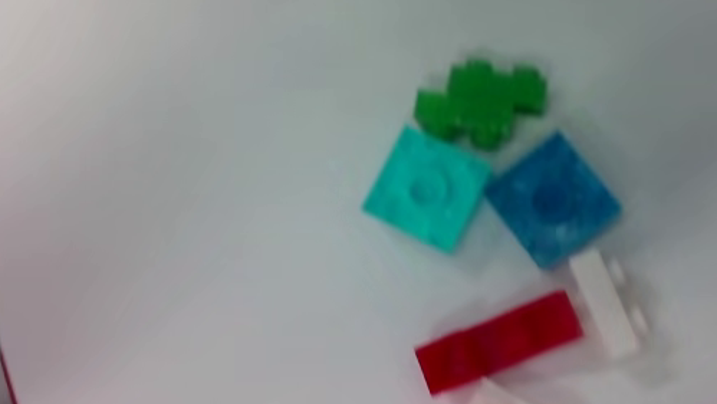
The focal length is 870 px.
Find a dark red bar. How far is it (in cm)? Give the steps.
Position in the image: (454, 360)
Opposite edges: (422, 373), (574, 312)
Size in pixels = sqrt((574 - 422)**2 + (373 - 312)**2) = 164 px
True size ~ 4.8 cm
Distance = focal length * true size / size in pixels = 870 * 4.8 / 164 = 25.5 cm
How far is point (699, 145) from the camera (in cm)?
27.1
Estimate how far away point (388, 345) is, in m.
0.270
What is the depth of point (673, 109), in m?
0.275
